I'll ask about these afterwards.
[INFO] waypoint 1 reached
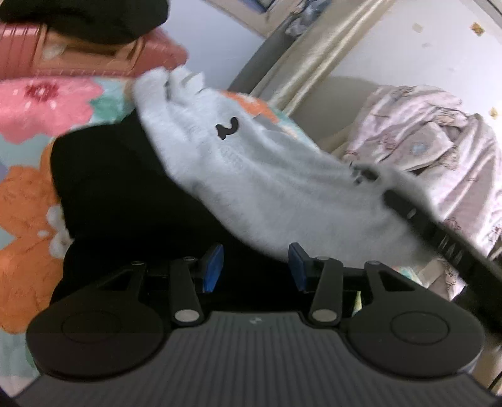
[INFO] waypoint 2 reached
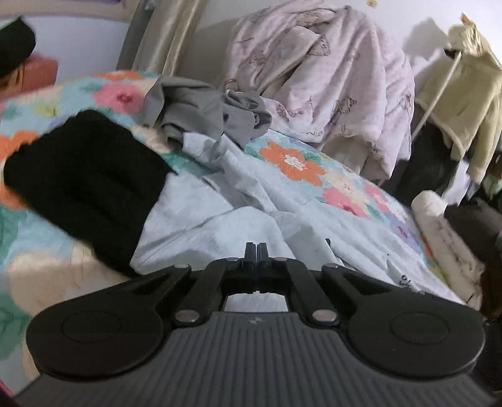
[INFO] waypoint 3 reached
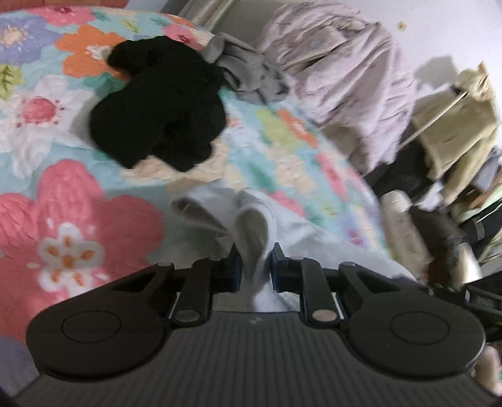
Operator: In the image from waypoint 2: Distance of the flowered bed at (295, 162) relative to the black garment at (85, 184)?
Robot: Estimated: 48.3 cm.
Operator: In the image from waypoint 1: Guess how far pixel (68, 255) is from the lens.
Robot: The depth is 10.9 cm.
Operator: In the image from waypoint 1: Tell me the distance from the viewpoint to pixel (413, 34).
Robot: The camera is 83.3 cm from pixel (413, 34).
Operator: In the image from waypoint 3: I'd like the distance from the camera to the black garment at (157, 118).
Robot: It's roughly 20.3 cm from the lens.
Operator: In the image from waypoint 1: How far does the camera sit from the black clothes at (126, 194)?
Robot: Depth: 14.6 cm.
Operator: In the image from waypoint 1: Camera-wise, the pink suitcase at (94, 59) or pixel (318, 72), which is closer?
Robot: The pink suitcase at (94, 59) is in front.
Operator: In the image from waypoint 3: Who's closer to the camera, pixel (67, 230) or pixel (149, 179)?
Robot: Closer: pixel (67, 230)
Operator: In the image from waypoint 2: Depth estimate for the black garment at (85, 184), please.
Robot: Roughly 16.5 cm from the viewpoint.
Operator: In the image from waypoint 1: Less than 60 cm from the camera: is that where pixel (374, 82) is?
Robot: no
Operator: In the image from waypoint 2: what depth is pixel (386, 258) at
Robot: Pixel (386, 258) sits about 40.6 cm away.
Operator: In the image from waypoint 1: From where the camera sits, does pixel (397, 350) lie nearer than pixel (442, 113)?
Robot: yes
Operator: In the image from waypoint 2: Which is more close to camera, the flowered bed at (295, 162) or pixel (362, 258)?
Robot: Pixel (362, 258) is closer.
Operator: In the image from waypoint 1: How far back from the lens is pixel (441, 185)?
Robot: I'd estimate 57.2 cm.
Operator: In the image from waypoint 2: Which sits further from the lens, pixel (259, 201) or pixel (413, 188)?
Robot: Pixel (413, 188).
